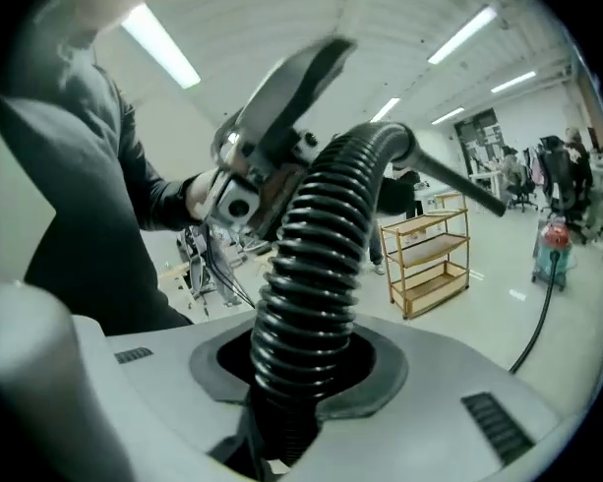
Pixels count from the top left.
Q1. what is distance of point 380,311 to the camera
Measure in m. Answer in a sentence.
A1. Point 380,311 is at a depth of 1.16 m.

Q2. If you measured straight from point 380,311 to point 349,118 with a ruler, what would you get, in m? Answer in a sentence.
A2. In the real scene, point 380,311 and point 349,118 are separated by 4.21 m, point to point.

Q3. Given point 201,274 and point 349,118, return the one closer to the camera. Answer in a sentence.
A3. From the camera's viewpoint, the closer of point 201,274 and point 349,118 is point 201,274.

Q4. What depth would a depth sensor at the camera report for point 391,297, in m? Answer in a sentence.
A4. Measured from the camera, point 391,297 is 1.19 m away.

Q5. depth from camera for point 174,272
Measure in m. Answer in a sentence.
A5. Point 174,272 is at a depth of 2.13 m.

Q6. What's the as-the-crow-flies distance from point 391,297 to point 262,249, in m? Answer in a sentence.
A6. The estimated distance from point 262,249 to point 391,297 is 1.22 m.

